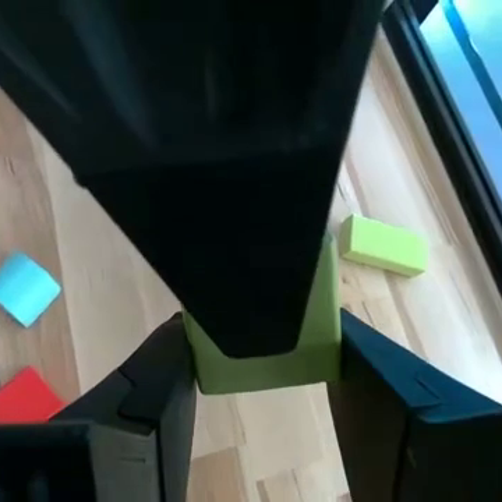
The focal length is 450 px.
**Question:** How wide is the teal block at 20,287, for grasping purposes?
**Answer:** ~3.4 cm

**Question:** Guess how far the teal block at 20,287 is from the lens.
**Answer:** ~25.2 cm

